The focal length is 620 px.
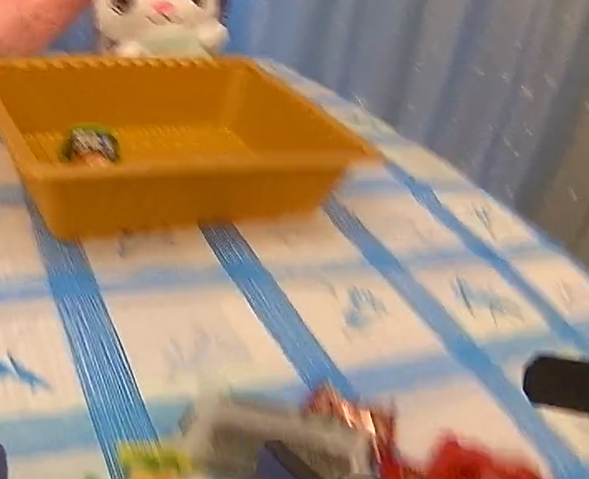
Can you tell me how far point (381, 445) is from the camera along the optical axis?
0.282 metres

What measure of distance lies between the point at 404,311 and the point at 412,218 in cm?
15.2

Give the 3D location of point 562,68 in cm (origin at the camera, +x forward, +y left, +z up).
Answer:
(111.5, -54.8, 34.0)

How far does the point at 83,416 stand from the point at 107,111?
329mm

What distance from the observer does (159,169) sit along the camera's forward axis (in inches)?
14.11

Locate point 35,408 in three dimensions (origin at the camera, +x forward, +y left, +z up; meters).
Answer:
(0.257, 0.117, -0.077)

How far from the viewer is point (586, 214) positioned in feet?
4.295

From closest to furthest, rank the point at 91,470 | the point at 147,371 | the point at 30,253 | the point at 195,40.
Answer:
1. the point at 91,470
2. the point at 147,371
3. the point at 30,253
4. the point at 195,40

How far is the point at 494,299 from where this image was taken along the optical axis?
0.467m

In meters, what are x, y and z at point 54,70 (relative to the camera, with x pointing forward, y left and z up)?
(0.476, 0.194, 0.146)

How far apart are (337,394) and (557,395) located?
13.1cm

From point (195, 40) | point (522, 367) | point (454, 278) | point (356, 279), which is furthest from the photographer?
point (195, 40)

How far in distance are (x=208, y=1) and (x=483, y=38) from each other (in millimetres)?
635

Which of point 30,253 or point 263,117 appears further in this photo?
point 263,117

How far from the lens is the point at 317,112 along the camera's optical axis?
51.6 cm

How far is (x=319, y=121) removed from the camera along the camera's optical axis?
513mm

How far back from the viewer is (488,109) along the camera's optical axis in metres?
1.125

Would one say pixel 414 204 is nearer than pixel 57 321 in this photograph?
No

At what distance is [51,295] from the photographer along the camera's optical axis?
330 millimetres

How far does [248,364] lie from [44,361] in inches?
4.28

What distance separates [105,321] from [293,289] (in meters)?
0.130

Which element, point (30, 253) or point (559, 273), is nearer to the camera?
point (30, 253)

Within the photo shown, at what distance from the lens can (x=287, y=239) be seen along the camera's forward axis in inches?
18.01
